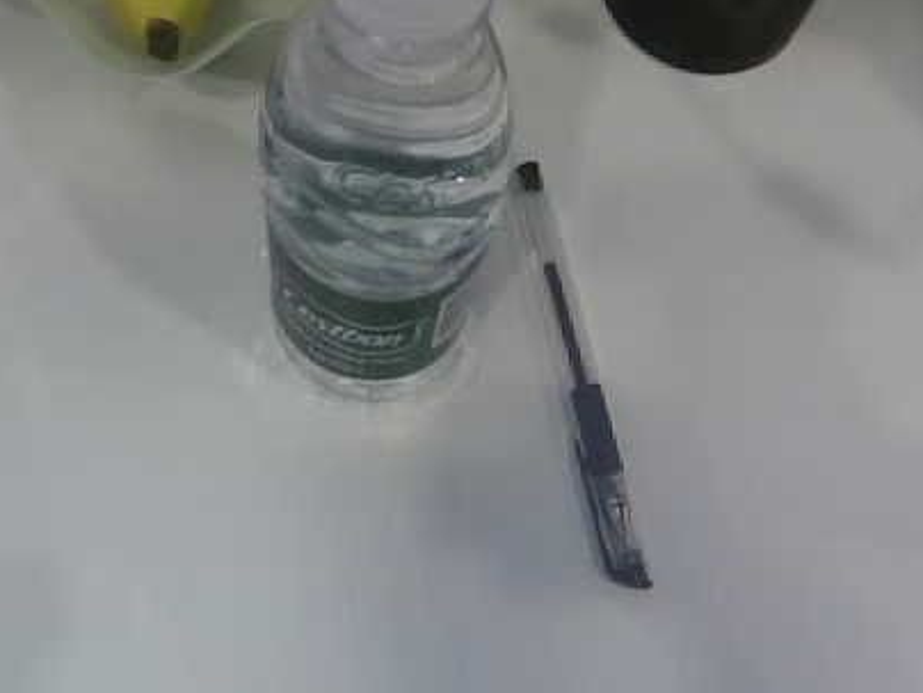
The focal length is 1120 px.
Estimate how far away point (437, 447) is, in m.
0.355
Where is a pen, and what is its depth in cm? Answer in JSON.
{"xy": [597, 456], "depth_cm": 35.6}
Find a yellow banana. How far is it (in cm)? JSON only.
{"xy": [161, 33], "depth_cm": 33.0}
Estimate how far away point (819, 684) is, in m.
0.351
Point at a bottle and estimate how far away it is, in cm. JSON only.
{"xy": [384, 113], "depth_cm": 23.4}
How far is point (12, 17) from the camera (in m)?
0.376
